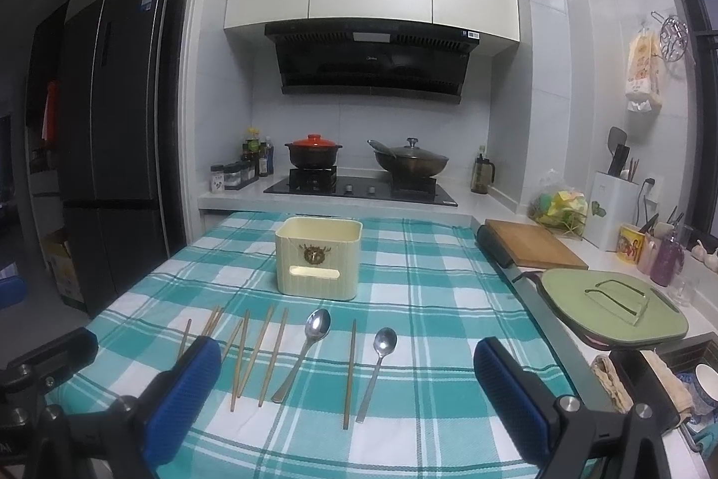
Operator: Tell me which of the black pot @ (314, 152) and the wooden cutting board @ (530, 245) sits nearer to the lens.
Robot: wooden cutting board
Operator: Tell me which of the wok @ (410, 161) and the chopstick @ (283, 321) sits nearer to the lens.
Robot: chopstick
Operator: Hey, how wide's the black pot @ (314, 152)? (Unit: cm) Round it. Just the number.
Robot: 20
